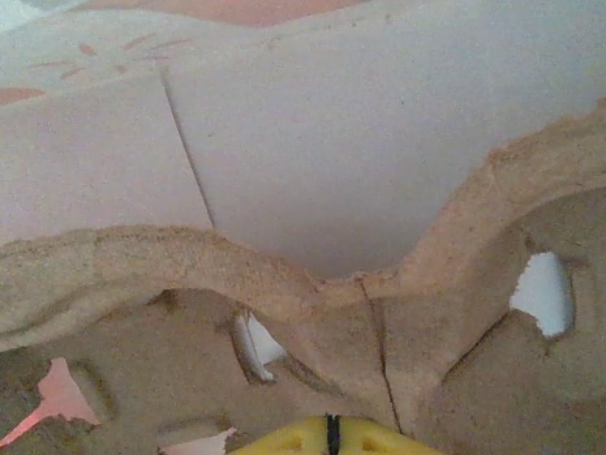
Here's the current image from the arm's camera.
Which lies at the greater depth: the surface at (102,360) or the surface at (331,292)?
A) the surface at (331,292)
B) the surface at (102,360)
B
Camera distance of the surface at (442,316)?
A) 0.090 m
B) 0.140 m
A
What is the depth value of the surface at (149,166)?
A) 0.063 m
B) 0.117 m
B
Distance from the surface at (219,108) to the surface at (331,292)?
A) 0.202 m
B) 0.048 m
C) 0.415 m
D) 0.098 m
B
